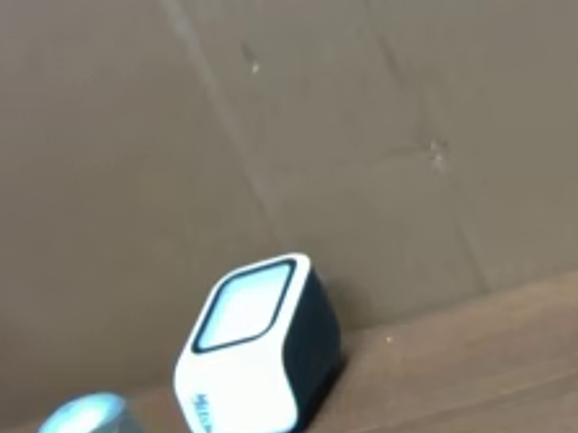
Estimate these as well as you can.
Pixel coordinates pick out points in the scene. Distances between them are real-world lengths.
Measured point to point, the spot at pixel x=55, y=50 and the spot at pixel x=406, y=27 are 27.6 centimeters apart.
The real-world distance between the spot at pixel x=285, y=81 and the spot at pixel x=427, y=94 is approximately 10.7 centimeters.
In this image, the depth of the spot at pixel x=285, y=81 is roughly 64.5 centimeters.
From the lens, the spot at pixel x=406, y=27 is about 59.5 centimeters away.
